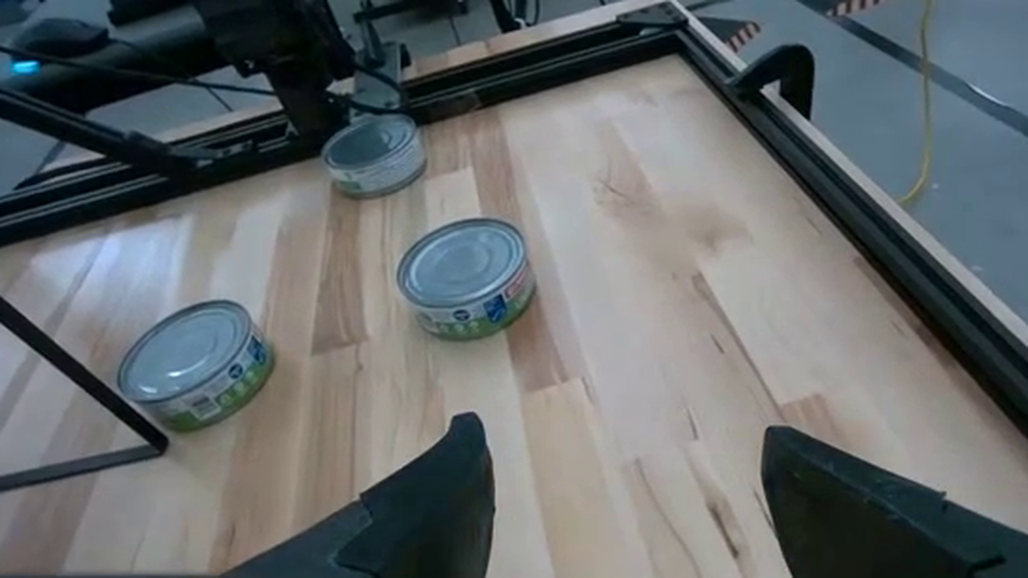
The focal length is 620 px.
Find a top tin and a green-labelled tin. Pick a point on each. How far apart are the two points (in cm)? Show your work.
Top tin: at (462, 263), depth ≈ 39.5 cm
Green-labelled tin: at (197, 365), depth ≈ 37.5 cm
Gap in the image plane ≈ 17.3 cm
Depth gap = 39.5 - 37.5 = 2.0 cm
Total distance = √(gap in the image plane² + depth gap²) = √(17.3² + 2.0²) = 17.4 cm
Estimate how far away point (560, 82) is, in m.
0.614
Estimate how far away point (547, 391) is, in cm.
35.2
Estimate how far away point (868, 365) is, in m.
0.324
